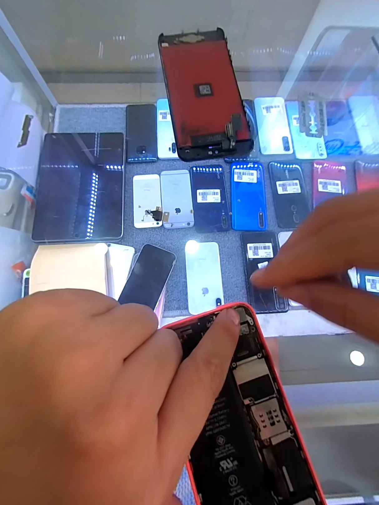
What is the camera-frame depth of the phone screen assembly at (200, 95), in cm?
15.2
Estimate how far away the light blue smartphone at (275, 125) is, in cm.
47.5
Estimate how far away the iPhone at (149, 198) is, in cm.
42.9
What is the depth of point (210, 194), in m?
0.432
